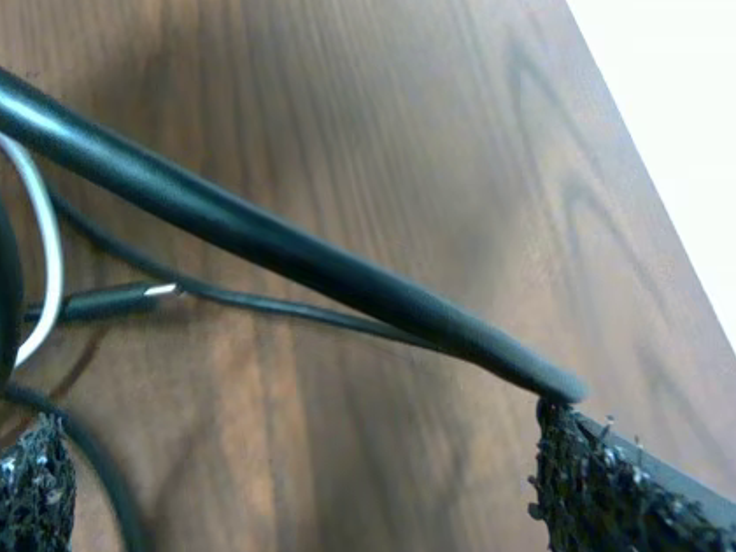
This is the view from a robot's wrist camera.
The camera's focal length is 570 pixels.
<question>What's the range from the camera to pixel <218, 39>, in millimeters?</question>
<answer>225 millimeters</answer>
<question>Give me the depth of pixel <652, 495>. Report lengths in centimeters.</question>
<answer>7.2 centimeters</answer>
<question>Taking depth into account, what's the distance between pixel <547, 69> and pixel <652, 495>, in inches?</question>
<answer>14.0 inches</answer>
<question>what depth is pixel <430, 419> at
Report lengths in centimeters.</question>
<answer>21.9 centimeters</answer>
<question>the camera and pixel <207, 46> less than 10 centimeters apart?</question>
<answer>no</answer>
